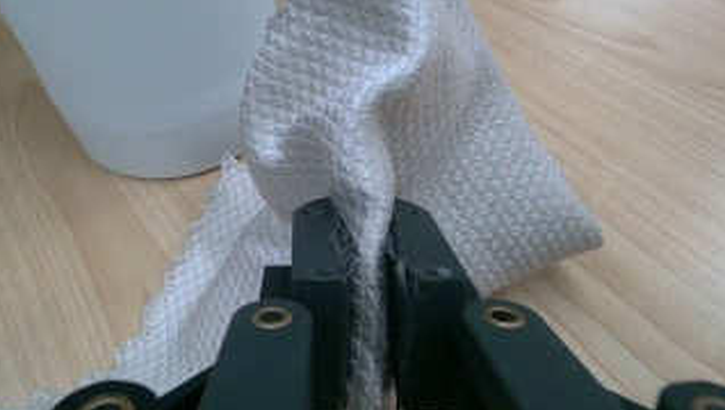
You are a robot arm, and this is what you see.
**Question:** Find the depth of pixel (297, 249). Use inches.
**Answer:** 3.2in

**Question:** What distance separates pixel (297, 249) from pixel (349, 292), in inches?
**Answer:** 0.5in

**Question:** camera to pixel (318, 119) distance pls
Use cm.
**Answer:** 9.2cm

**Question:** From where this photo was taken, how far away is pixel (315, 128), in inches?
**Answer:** 3.6in

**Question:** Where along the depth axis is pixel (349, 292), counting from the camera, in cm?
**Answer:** 8.3cm

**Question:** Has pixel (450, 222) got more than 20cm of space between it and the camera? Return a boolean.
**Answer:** False

